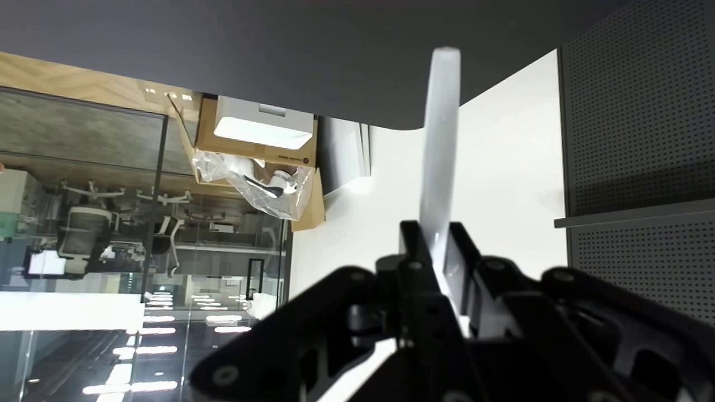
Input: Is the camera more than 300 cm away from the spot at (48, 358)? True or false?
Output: true
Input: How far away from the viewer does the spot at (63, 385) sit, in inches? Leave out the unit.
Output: 160.6
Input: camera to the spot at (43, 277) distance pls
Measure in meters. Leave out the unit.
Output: 4.145
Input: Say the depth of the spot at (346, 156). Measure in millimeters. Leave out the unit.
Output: 2011
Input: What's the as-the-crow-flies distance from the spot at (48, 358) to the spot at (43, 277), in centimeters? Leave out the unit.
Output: 80.1
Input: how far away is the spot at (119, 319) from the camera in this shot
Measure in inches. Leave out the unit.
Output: 101.4
